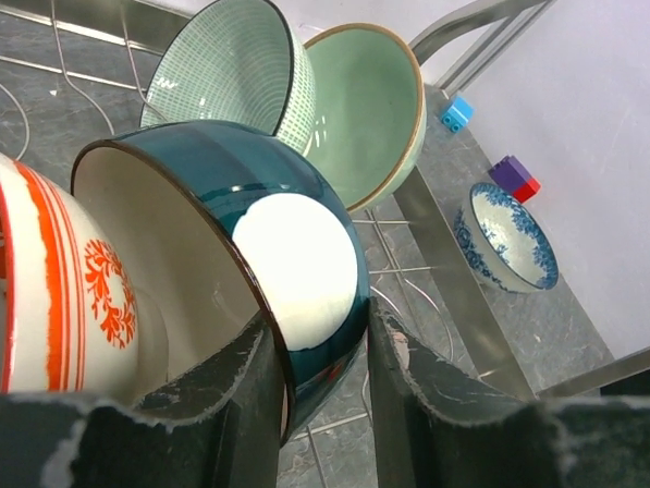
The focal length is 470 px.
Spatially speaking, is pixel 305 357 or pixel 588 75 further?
pixel 588 75

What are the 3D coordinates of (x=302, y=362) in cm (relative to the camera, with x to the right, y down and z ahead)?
(-0.6, 2.9, 11.6)

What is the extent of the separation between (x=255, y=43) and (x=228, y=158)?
6.11 inches

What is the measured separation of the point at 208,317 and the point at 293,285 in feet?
0.22

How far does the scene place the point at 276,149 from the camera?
135mm

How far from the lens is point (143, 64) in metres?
0.35

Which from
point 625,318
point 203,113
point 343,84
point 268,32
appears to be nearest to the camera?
point 268,32

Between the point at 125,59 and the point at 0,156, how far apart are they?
272 mm

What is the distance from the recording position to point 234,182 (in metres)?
0.12

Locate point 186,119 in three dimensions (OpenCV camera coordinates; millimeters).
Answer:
(-80, -72, 274)

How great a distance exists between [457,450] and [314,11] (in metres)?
0.55

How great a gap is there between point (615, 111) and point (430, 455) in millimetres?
656

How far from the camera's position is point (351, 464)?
0.894 ft

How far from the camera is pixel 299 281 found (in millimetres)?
118

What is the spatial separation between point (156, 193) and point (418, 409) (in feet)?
0.38

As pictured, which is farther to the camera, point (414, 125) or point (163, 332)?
point (414, 125)

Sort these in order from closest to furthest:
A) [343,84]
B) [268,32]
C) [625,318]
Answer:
[268,32] → [343,84] → [625,318]

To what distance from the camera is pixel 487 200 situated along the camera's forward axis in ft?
1.56

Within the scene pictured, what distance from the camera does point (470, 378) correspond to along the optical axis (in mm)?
84

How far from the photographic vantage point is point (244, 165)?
0.12 meters

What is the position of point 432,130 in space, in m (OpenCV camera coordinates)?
(0.137, -0.144, 0.596)

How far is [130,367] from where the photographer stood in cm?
11.5

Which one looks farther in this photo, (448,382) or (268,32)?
(268,32)
